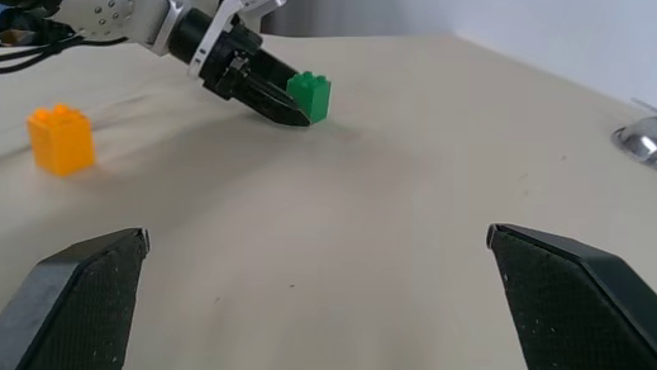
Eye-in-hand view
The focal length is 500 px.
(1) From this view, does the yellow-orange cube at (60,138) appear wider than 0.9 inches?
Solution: Yes
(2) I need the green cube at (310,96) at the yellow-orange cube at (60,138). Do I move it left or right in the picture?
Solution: Left
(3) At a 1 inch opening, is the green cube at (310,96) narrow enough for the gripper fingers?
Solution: No
